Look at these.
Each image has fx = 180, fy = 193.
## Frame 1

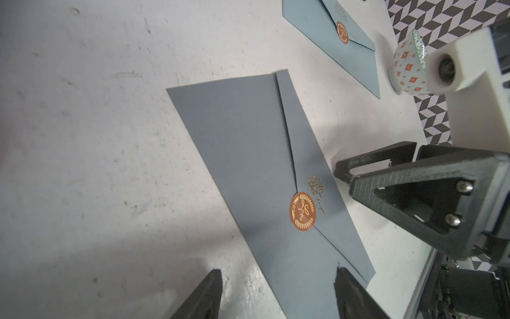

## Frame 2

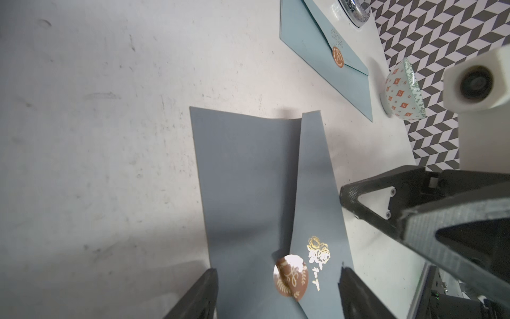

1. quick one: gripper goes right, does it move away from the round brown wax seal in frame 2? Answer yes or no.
No.
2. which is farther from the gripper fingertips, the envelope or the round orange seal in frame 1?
The envelope.
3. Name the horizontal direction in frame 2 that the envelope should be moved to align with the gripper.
Left.
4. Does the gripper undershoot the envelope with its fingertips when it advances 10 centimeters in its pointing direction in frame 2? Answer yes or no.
Yes.
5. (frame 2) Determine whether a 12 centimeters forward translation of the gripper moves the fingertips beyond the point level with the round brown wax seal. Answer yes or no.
No.
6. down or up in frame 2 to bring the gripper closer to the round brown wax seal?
Up.
